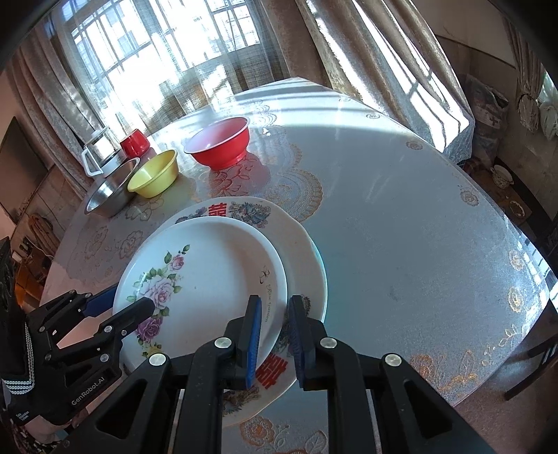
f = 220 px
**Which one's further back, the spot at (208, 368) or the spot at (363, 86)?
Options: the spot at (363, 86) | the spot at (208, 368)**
the spot at (363, 86)

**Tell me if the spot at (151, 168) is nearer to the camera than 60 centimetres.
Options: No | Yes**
Yes

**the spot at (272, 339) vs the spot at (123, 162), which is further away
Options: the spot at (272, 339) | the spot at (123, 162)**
the spot at (123, 162)

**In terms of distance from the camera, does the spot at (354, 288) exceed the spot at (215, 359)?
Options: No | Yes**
Yes

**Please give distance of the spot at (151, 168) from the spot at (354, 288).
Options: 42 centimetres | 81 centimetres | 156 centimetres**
42 centimetres

